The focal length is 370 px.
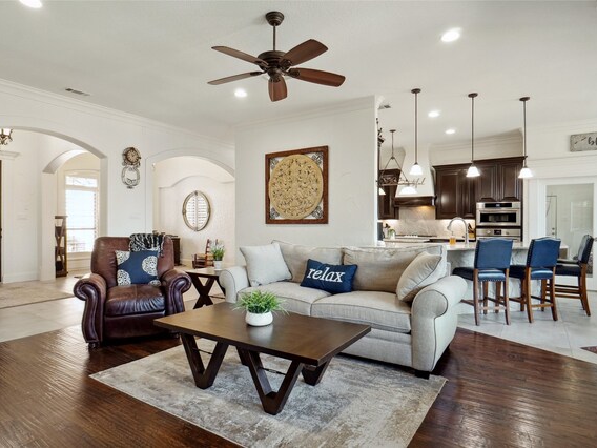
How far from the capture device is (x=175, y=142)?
6692 mm

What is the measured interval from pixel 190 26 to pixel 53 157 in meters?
5.62

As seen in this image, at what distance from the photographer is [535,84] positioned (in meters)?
4.60

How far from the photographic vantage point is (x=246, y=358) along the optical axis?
2.32 metres

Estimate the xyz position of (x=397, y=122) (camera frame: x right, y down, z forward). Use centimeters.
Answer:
(168, -173, 629)

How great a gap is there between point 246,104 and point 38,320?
3919 mm

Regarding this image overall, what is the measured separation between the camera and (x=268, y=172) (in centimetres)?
595

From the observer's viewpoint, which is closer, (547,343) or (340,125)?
(547,343)

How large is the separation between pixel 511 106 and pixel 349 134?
95.5 inches

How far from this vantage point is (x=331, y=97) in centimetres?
496

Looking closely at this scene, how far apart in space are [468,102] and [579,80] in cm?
122

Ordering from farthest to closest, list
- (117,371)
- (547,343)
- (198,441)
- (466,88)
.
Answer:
(466,88), (547,343), (117,371), (198,441)

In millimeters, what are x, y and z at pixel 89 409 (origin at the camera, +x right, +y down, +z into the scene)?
(-1350, 1198, 2307)

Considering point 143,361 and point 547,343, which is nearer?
point 143,361

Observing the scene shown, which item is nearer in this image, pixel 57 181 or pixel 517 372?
pixel 517 372

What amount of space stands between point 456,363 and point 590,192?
5035mm

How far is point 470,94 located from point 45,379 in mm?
5545

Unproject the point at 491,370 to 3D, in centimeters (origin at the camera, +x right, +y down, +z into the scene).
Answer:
(158, 120, 307)

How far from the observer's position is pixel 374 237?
5091 millimetres

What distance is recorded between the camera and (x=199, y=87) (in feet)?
15.3

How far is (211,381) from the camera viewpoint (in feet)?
8.59

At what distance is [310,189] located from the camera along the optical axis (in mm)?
5559

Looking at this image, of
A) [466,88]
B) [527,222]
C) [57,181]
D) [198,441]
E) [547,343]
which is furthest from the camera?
[57,181]
